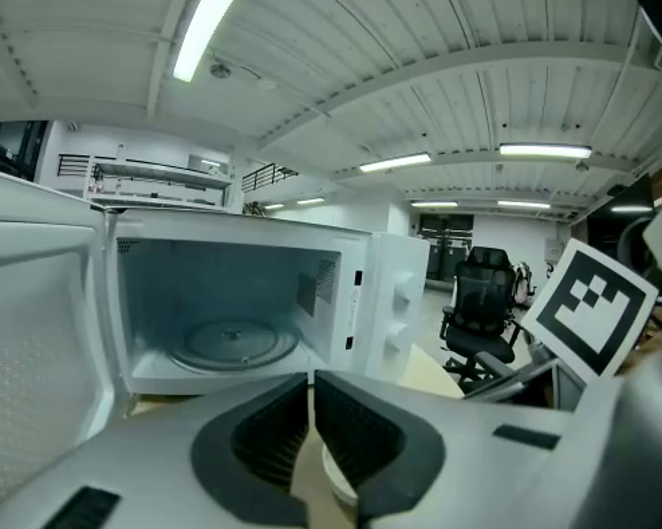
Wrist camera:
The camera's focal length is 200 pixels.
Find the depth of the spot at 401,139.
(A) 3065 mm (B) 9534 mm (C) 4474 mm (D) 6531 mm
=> (A)
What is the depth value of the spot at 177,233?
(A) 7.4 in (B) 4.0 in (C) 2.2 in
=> (A)
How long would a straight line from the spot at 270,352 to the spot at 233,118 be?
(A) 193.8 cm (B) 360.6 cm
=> (B)
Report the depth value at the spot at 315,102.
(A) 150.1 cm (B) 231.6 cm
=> (B)
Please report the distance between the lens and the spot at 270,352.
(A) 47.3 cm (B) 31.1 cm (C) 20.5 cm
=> (B)
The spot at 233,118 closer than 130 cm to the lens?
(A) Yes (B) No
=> (B)
